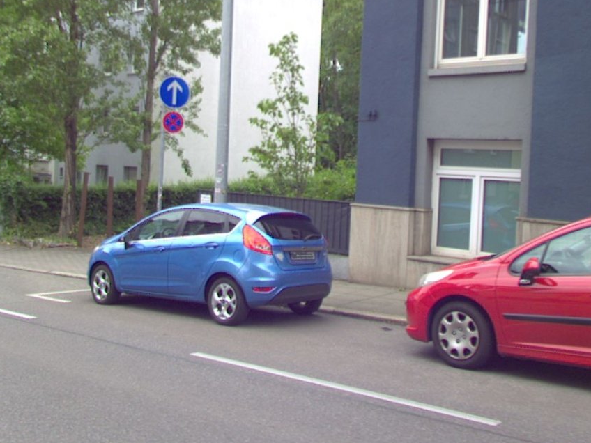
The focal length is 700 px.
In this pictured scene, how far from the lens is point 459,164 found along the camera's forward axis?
11.2 meters

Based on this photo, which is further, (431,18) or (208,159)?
(208,159)

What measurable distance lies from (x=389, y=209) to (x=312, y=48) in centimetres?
2687

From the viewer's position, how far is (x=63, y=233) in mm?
20453

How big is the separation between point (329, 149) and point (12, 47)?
31.6ft

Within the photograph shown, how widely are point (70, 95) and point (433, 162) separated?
11.7m

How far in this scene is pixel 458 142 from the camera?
10979 millimetres

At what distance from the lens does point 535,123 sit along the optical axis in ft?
32.2

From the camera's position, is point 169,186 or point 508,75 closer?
point 508,75

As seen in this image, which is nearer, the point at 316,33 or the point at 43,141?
the point at 43,141

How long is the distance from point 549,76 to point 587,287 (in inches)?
189

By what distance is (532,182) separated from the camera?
10.0 metres

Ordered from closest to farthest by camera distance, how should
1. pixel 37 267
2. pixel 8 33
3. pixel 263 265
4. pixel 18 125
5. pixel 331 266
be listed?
1. pixel 263 265
2. pixel 331 266
3. pixel 37 267
4. pixel 8 33
5. pixel 18 125

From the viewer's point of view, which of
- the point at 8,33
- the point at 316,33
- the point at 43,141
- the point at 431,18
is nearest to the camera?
the point at 431,18

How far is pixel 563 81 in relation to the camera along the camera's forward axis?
31.3 ft

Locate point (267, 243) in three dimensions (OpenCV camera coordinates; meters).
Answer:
(-0.33, 0.24, 8.16)

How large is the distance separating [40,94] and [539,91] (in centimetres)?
1453

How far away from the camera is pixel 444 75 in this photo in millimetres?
10785

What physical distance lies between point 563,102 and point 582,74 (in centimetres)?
42

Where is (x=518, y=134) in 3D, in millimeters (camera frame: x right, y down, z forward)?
(3223, -1243, 10090)

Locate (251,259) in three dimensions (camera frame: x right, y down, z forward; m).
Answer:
(-0.51, 0.42, 8.21)

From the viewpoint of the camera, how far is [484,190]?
35.3 ft

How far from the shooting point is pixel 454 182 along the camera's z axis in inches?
438
